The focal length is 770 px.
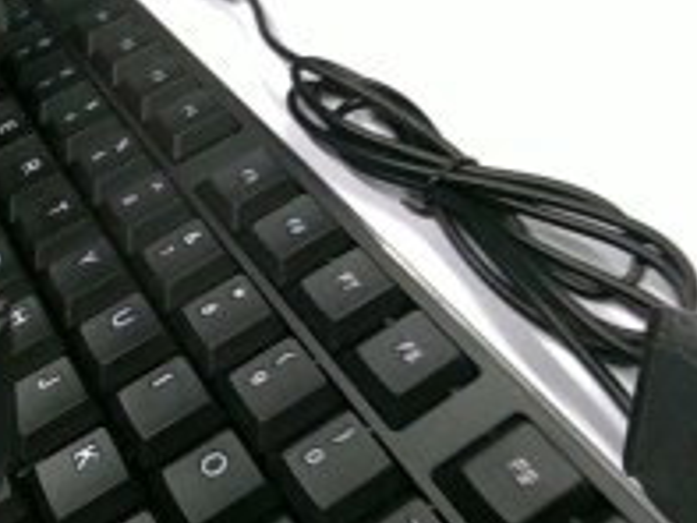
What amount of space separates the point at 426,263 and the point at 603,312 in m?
0.039

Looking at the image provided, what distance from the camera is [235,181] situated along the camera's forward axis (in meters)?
0.170

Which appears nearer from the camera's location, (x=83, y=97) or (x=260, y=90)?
(x=83, y=97)

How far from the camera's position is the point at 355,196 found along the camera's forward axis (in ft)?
0.641

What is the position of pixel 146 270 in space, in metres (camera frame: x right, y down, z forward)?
(-0.043, 0.002, 0.159)

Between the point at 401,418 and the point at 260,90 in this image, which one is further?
the point at 260,90

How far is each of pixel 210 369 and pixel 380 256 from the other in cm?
4.1

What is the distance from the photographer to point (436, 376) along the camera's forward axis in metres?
0.137

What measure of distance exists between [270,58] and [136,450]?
0.459 ft

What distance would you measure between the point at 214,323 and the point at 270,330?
0.43 inches

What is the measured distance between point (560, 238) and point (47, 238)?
0.377 feet

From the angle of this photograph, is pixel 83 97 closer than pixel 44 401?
No

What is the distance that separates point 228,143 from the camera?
183 millimetres

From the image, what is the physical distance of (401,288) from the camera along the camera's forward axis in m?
0.150

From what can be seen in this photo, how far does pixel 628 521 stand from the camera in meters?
0.120

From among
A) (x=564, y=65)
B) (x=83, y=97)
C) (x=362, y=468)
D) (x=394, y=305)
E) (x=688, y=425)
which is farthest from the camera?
(x=564, y=65)

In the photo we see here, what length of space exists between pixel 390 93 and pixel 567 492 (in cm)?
12.2

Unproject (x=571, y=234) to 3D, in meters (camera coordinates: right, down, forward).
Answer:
(0.049, -0.006, 0.180)

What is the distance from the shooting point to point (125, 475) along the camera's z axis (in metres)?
0.129

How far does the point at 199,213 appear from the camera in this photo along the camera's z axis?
16.9cm

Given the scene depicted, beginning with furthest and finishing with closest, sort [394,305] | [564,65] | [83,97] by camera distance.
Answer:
[564,65]
[83,97]
[394,305]

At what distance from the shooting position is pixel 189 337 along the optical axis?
14.8cm

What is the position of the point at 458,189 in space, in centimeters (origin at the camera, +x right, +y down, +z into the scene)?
(2.4, -1.7, 18.2)
